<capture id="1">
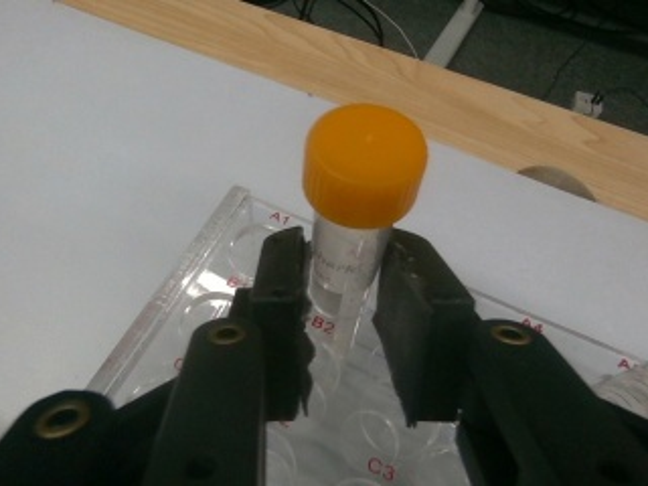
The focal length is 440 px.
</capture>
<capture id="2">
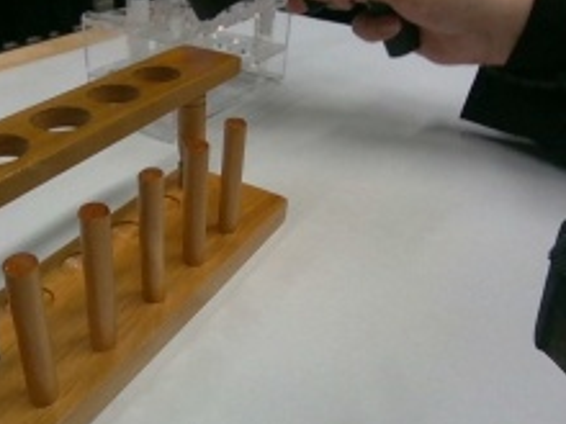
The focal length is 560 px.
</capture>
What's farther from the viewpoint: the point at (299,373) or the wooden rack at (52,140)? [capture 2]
The point at (299,373) is farther.
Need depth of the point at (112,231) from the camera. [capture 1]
Looks like 7.9 in.
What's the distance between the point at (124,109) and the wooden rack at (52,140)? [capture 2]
roughly 1.4 in
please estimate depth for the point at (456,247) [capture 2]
12.0 in.
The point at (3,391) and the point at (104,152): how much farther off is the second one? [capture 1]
2.6 in.
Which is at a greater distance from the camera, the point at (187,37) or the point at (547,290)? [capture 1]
That's the point at (187,37).
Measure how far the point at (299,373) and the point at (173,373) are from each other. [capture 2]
Approximately 1.9 in.
